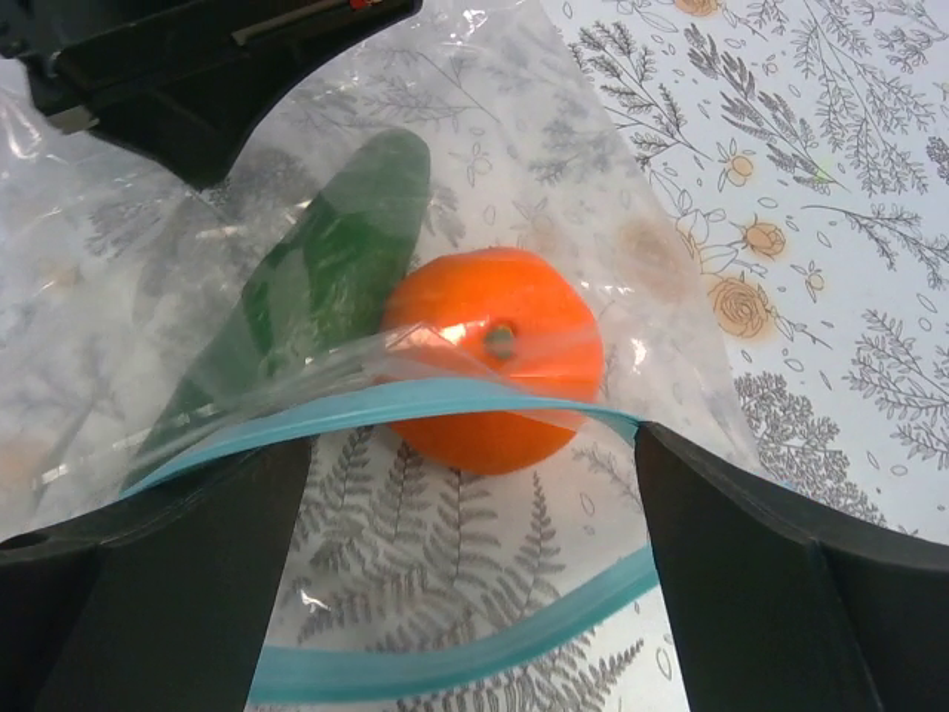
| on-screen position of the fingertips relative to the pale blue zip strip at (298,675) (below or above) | above |
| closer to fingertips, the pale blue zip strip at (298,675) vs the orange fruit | the orange fruit |
